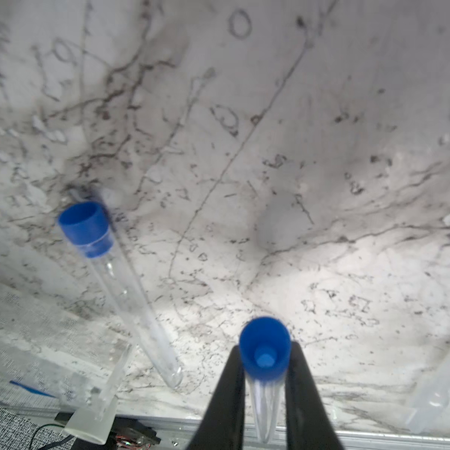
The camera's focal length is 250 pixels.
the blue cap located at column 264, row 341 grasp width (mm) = 16
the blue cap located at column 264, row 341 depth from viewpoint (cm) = 8
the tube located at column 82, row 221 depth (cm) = 10
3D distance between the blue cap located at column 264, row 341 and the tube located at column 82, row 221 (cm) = 8
